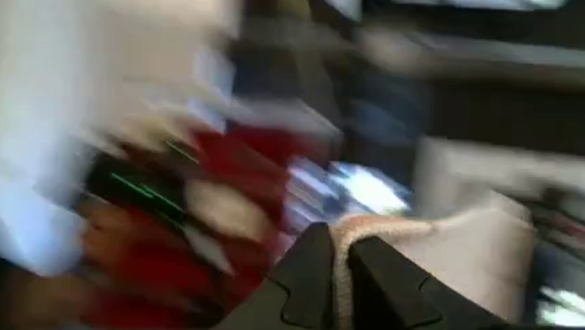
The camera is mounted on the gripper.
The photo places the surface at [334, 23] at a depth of 2.55 m.
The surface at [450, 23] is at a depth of 2.38 m.
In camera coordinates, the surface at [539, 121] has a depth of 2.30 m.
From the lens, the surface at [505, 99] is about 2.35 m away.
